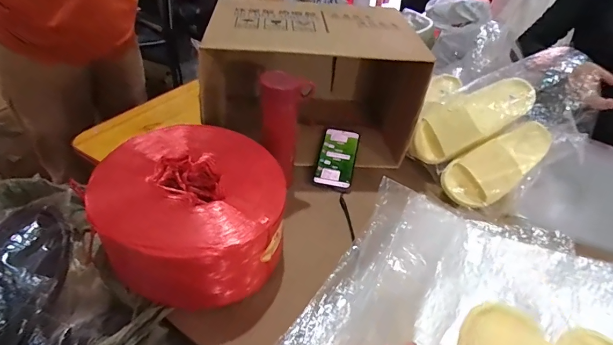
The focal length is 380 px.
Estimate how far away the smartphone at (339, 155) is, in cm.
79.0
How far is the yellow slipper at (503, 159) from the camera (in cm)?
72.8
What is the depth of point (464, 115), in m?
0.721
